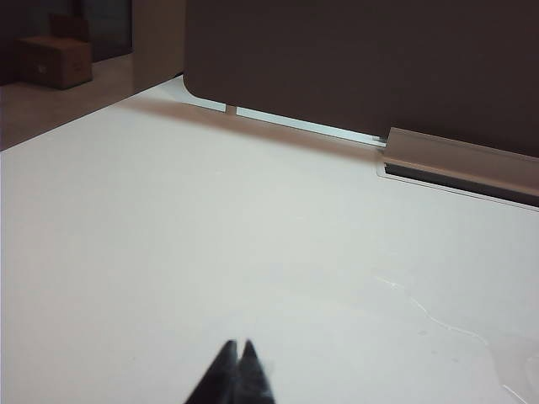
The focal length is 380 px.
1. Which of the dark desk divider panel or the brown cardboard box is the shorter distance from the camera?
dark desk divider panel
